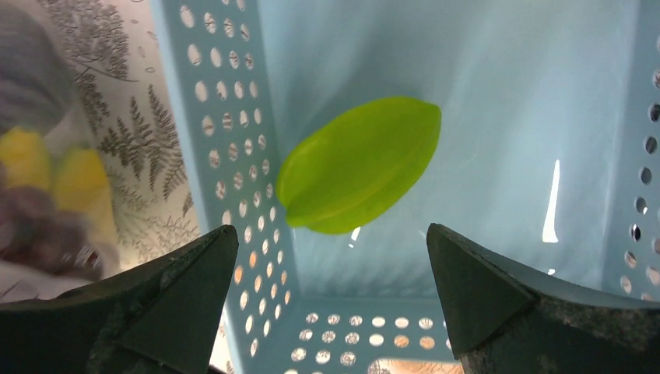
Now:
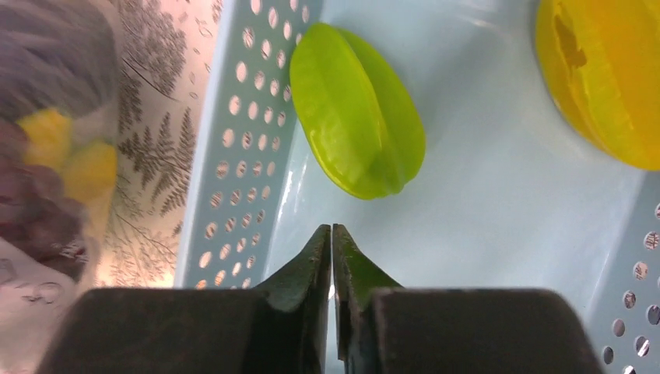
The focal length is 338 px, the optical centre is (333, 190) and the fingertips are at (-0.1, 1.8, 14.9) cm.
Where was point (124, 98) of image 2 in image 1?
[84, 97]
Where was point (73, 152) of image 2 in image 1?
[52, 164]
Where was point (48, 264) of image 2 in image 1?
[67, 275]
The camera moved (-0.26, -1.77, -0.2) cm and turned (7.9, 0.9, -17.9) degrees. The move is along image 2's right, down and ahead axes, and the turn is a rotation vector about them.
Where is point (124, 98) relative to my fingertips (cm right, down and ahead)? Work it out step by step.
In image 1: (84, 97)
Lens distortion: small
Without the rotation = (84, 97) rotated by (-7.9, -0.9, 17.9) degrees = (119, 74)
Disparity in y = 74 - 98 = -24 px
Pixels from centre = 74 - 190 = -116 px
Depth = (focal length * move down - pixels from centre * move ahead) / disparity = (338 * (-1.77) - (-116) * (-0.2)) / (-24) = (-598.26 - 23.2) / (-24) = -621.46 / (-24) = 25.9 cm
Right of the camera: about -16.2 cm
Down from the camera: about -7.2 cm
Offset = (right, down, depth) - fingertips = (-16.2, -7.2, 25.9) - (-0.1, 1.8, 14.9) = (-16.1, -9.0, 11.0) cm
Would closing now pinch that exact spot? no
